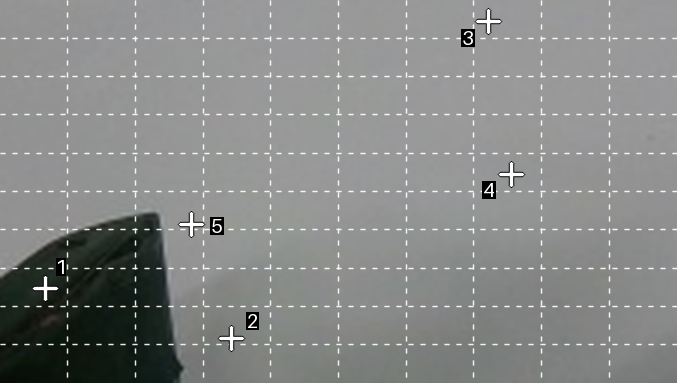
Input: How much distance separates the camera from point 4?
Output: 14.5 cm
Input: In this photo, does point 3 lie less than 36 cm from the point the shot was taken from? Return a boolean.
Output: true
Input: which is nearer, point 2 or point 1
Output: point 1
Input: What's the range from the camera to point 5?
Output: 14.6 cm
